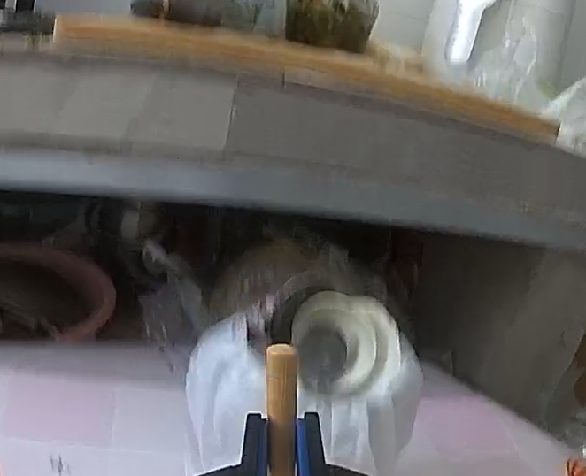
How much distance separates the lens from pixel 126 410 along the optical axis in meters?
0.436

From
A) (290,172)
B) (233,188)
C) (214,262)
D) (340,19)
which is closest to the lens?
(290,172)

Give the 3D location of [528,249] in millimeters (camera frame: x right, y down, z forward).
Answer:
(271, 8, 586)

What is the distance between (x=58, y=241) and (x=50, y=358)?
37.2cm

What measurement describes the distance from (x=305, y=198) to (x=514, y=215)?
8.51 inches

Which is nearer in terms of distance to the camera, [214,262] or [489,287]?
[489,287]

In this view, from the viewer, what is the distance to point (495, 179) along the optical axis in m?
0.446

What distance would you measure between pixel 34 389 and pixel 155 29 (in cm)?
31.3

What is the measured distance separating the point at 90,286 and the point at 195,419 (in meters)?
0.432

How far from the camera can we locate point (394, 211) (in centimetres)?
48.6

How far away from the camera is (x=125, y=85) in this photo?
34.8 centimetres

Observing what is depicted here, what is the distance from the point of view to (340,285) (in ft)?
2.099

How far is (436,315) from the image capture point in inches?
30.06

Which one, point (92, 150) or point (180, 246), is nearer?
point (92, 150)

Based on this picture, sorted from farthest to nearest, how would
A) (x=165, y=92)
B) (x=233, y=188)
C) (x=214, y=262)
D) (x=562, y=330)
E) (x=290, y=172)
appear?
(x=214, y=262) > (x=562, y=330) > (x=233, y=188) > (x=290, y=172) > (x=165, y=92)

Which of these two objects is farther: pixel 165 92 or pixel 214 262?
pixel 214 262

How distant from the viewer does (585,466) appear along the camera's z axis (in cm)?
50.2

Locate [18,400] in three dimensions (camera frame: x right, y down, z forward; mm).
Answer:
(-235, 134, 406)

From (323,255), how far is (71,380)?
0.331 meters

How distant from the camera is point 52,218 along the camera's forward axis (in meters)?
0.797

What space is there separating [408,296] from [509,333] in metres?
0.256

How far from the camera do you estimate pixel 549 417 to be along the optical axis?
791 millimetres

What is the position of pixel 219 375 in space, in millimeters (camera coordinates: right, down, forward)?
(-39, 73, 282)
